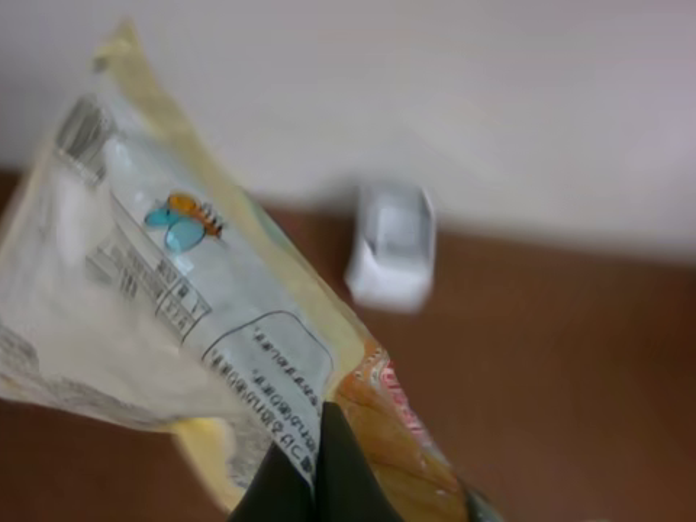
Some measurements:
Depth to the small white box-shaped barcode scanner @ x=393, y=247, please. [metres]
Roughly 0.57 metres.
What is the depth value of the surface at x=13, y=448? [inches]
Roughly 16 inches.
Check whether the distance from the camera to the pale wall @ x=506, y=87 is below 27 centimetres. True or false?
False.
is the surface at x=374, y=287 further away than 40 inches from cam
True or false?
False.
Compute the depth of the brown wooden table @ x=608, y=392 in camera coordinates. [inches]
Roughly 25 inches.
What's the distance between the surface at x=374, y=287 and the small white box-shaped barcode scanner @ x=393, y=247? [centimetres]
Roughly 5 centimetres.
